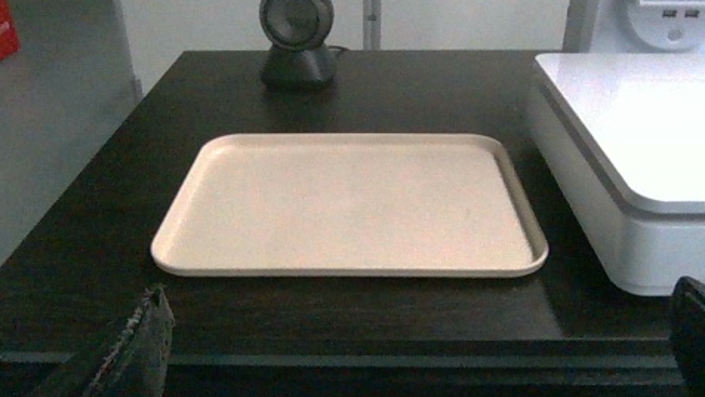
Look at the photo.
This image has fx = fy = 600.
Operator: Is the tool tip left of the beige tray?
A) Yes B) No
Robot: B) No
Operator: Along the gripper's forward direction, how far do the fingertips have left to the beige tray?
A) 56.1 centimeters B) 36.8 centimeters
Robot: B) 36.8 centimeters
